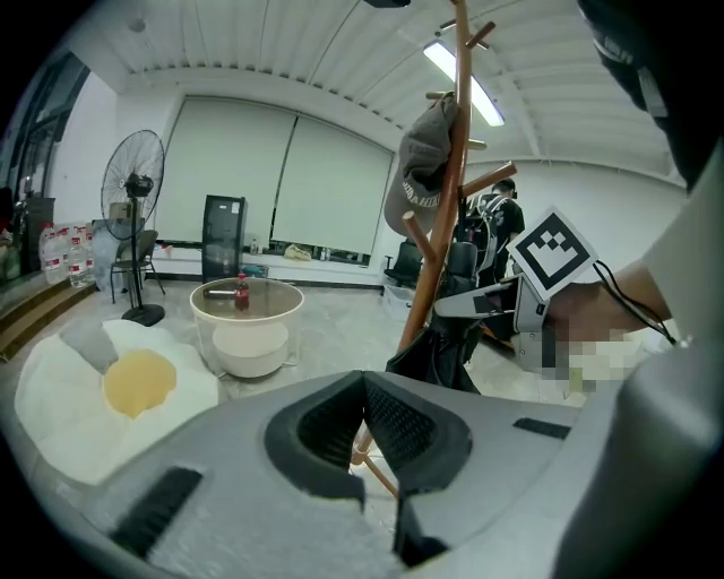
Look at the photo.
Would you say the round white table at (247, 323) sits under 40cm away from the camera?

no

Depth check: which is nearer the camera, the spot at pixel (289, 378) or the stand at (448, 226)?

the stand at (448, 226)

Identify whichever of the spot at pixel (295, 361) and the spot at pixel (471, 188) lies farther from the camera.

the spot at pixel (295, 361)

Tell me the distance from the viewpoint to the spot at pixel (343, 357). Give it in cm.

120.3cm

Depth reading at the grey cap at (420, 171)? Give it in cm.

21.8cm

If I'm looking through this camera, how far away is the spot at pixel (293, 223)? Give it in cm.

238.0cm

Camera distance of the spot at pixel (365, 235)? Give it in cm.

304.0cm

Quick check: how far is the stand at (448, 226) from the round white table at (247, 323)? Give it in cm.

75.3cm

